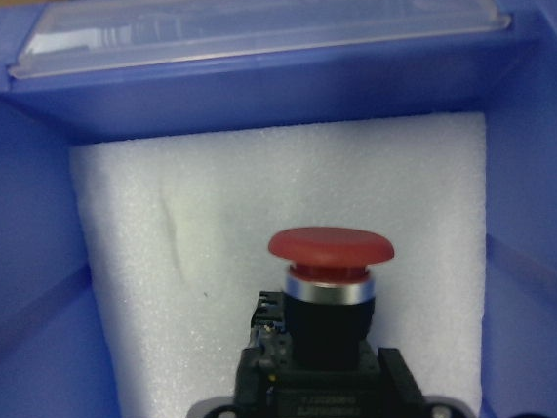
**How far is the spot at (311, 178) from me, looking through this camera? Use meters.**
0.187 m

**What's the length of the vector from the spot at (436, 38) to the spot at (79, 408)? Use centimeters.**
19.2 cm

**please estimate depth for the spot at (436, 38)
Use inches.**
5.6 in

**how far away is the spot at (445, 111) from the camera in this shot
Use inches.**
7.1 in

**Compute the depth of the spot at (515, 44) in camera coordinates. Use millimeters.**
140 mm

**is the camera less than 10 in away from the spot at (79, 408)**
yes

